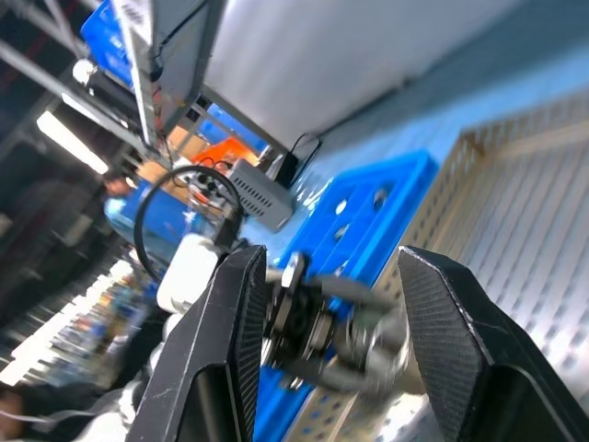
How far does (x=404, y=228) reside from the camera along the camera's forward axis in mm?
353

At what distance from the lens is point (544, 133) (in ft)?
1.045

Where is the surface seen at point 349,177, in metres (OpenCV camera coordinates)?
(0.089, -0.070, 0.542)

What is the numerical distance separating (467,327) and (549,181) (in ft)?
0.941

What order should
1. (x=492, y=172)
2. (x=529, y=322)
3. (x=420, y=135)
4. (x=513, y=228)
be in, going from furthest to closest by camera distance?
1. (x=420, y=135)
2. (x=492, y=172)
3. (x=513, y=228)
4. (x=529, y=322)

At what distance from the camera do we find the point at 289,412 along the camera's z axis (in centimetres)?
31.0

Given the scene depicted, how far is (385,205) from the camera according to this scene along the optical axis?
373mm

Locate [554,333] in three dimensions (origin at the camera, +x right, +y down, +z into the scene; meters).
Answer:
(0.161, 0.067, 0.217)

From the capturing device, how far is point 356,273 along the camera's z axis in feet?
1.122

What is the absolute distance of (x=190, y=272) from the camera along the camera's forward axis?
8.33 inches

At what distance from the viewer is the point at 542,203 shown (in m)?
0.280

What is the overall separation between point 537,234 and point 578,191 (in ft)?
0.137

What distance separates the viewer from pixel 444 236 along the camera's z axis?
0.353 meters

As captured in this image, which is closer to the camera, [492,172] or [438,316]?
[438,316]

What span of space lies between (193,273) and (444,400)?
0.162 meters

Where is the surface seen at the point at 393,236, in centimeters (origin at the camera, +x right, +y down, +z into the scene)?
(10.0, 1.2, 35.0)

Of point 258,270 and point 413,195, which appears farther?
point 413,195

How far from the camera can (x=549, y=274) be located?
0.793 feet

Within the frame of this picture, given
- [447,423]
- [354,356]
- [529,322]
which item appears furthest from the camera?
[529,322]

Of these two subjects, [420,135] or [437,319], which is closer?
[437,319]

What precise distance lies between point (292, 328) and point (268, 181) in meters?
0.671

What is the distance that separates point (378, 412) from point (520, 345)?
25.7 centimetres
